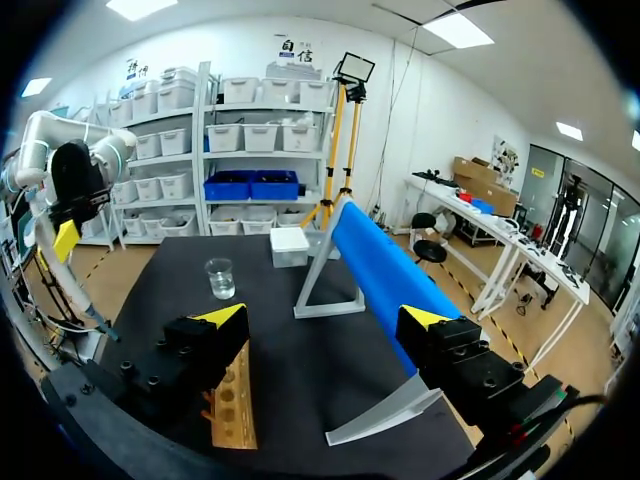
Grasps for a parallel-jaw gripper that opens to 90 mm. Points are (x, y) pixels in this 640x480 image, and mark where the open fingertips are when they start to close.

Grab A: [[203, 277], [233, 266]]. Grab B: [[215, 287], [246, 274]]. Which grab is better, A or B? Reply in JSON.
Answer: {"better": "A", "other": "slips"}

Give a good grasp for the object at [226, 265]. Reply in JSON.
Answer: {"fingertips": [[204, 279], [238, 272]]}

